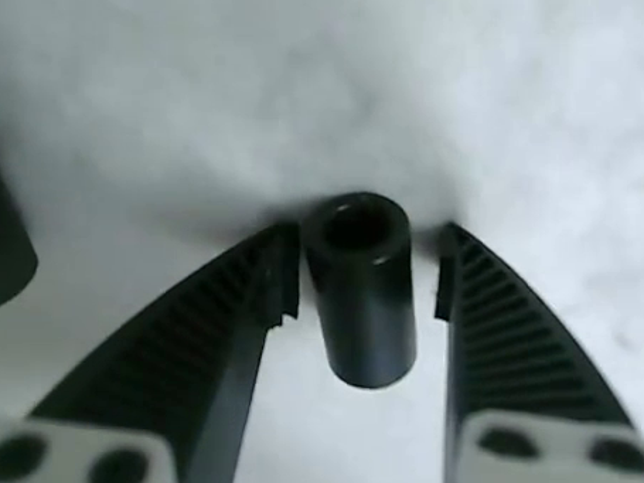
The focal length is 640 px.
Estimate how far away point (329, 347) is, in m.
0.132
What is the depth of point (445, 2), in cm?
9.3
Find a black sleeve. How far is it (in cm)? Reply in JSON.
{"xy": [363, 308], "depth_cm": 11.9}
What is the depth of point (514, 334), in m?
0.096
